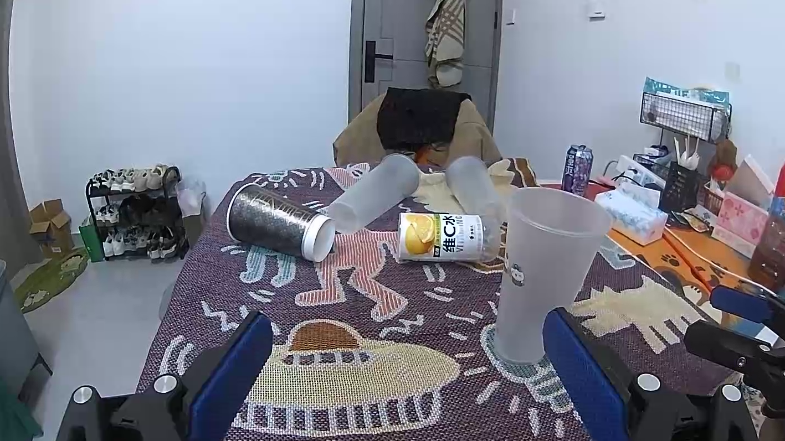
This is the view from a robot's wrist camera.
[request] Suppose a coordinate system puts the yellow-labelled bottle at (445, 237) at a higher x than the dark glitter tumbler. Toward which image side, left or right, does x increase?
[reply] right
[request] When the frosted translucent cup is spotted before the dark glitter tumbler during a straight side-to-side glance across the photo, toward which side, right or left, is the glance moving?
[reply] left
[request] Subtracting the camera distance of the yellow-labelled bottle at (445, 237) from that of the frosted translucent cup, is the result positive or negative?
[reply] negative
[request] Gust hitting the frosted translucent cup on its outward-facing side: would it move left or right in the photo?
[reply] left
